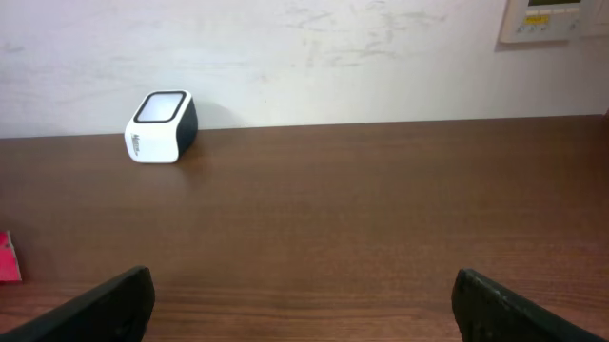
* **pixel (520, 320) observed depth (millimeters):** 65
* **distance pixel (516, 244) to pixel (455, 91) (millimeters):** 351
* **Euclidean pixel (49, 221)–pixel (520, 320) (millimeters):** 500
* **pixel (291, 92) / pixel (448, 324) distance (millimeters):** 458
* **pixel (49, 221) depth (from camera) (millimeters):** 396
